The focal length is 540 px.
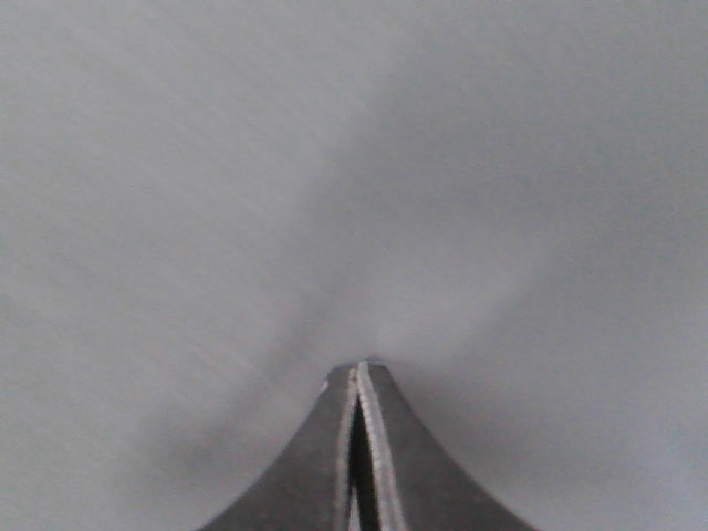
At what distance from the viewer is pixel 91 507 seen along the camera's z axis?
10.9 centimetres

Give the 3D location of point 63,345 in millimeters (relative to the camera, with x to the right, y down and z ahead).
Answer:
(-55, 17, 102)

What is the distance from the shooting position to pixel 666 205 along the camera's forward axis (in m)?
0.118

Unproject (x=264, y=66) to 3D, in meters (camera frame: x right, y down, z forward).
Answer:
(-0.017, -0.034, 0.099)

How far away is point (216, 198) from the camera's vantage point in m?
0.102

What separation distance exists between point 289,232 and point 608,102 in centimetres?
7.0

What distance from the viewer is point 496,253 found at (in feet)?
0.376

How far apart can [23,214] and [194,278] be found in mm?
31

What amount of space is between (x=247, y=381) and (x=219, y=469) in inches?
0.77

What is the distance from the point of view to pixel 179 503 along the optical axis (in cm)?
11.2

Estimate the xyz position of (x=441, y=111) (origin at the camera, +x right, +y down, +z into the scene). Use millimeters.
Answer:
(16, -28, 106)

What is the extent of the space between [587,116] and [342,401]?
0.075 m

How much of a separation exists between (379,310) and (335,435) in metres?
0.034

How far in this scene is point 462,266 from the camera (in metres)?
0.114

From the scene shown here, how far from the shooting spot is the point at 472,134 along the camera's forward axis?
4.27 inches

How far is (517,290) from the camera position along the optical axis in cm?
11.6

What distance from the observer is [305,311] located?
110 millimetres

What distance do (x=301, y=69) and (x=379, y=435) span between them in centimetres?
6.6
